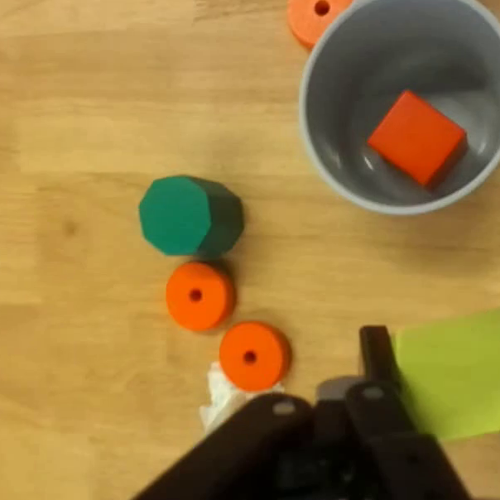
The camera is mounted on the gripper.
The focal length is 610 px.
### Copying the photo's arrangement of the red block at pixel [416, 139] and the green block at pixel [180, 216] onto a shelf, which side would the green block at pixel [180, 216] occupy, right or left?
Left

### Reading the photo right to left like a line of Arabic text, do you come to the yellow block at pixel [461, 377] before or after the photo's centre?
Before

### If the image were flipped vertically, which would be further left, the green block at pixel [180, 216] or the red block at pixel [416, 139]?
The green block

### If this scene were split into depth-ordered layers for compositing, would the layer for the green block at pixel [180, 216] sit above the layer for the yellow block at pixel [461, 377]?
No

